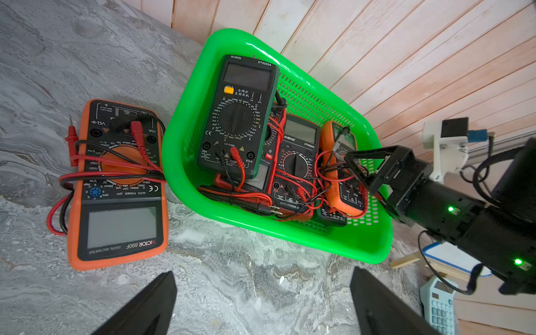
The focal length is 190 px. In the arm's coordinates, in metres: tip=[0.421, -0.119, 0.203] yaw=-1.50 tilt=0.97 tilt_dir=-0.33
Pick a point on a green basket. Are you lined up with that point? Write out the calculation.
Green basket: at (361, 241)
Where the gripper would land if lowered straight down: (192, 263)
Offset right in the picture ≈ 0.264 m
Offset up in the picture ≈ 0.028 m
Picture right, in the arm's axes = (cos(yaw), sin(yaw)) = (cos(-1.50), sin(-1.50)) = (0.071, -0.997)
Picture up, in the arm's axes = (-sin(yaw), cos(yaw)) = (0.997, 0.071)
Move = offset right × picture right + offset up × picture up = 0.264 × (0.071, -0.997) + 0.028 × (0.997, 0.071) = (0.047, -0.261) m
New position = tip + move = (0.421, -0.119) + (0.047, -0.261) = (0.468, -0.380) m
Distance to move = √(0.047² + (-0.261)²) = 0.265 m
Lined up (within 0.02 m)? 0.265 ≥ 0.02, so no
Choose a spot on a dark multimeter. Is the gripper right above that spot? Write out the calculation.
Dark multimeter: at (237, 121)
Where the gripper would land if lowered straight down: (192, 263)
Offset right in the picture ≈ 0.015 m
Offset up in the picture ≈ 0.154 m
Picture right, in the arm's axes = (cos(yaw), sin(yaw)) = (cos(-1.50), sin(-1.50)) = (0.071, -0.997)
Picture up, in the arm's axes = (-sin(yaw), cos(yaw)) = (0.997, 0.071)
Move = offset right × picture right + offset up × picture up = 0.015 × (0.071, -0.997) + 0.154 × (0.997, 0.071) = (0.155, -0.004) m
New position = tip + move = (0.421, -0.119) + (0.155, -0.004) = (0.576, -0.123) m
Distance to move = √(0.155² + (-0.004)²) = 0.155 m
Lined up (within 0.02 m)? 0.155 ≥ 0.02, so no
